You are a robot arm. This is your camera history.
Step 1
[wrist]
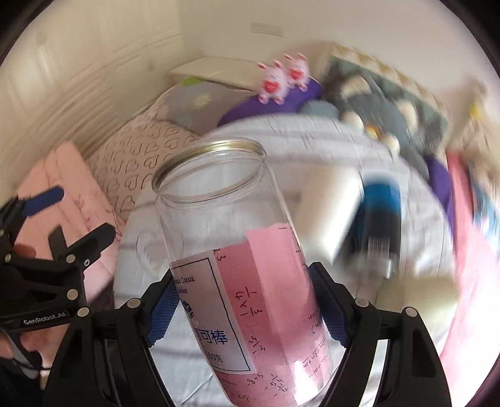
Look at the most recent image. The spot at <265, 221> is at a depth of 76 millimetres.
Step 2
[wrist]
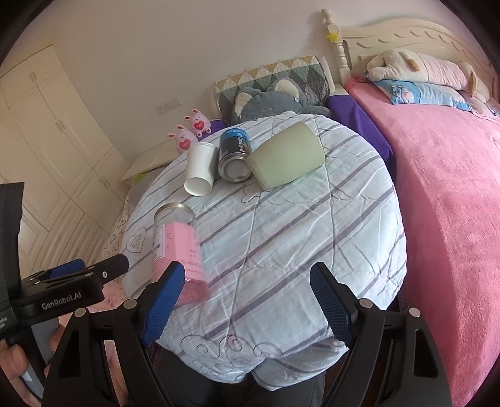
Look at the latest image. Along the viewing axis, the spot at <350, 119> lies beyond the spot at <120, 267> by 469 millimetres.
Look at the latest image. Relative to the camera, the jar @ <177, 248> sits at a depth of 216 millimetres.
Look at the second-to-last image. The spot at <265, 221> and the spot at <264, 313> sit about 36 millimetres from each other.
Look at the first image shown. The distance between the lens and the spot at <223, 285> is 66 millimetres.
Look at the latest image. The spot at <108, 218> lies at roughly 1694 millimetres from the camera.
